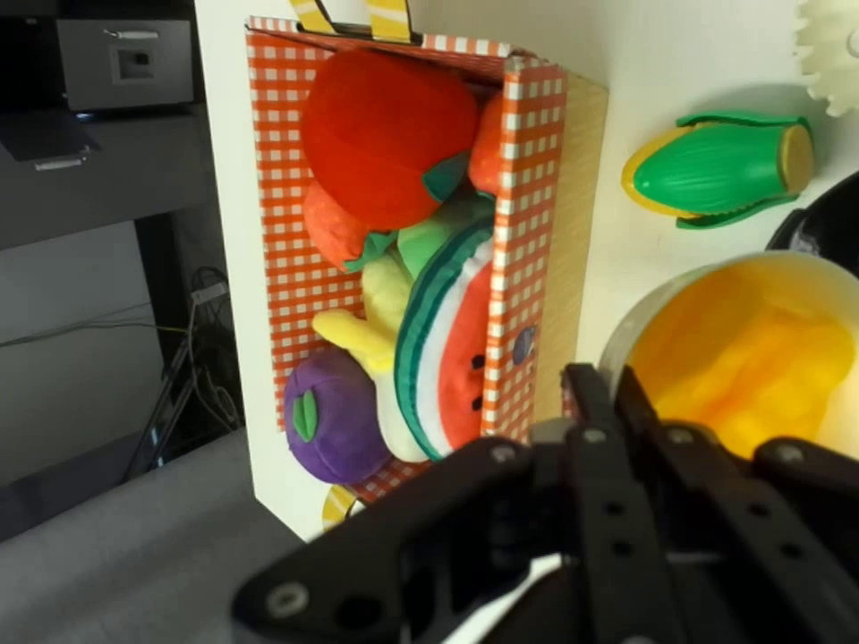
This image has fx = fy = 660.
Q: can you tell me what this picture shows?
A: a black gripper is over a white table with a red-and-white checked box of plush fruit and veggies, a toy corn and a pale bowl-like container with something yellow-orange inside.
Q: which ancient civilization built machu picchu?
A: the inca built machu picchu in the 15th century.
Q: In this picture, how far from the camera is the tabletop at column 685, row 63? Measure in cm.
A: Around 29 cm.
Q: How much does the toy corn at column 713, row 169 measure along its longest side? Measure in cm.
A: Around 8 cm.
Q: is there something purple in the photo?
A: yes, there's a round purple plush toy with a green top.
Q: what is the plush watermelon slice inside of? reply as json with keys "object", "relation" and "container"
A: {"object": "plush watermelon slice", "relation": "in", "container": "checked box"}
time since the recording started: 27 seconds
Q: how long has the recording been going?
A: 27 seconds
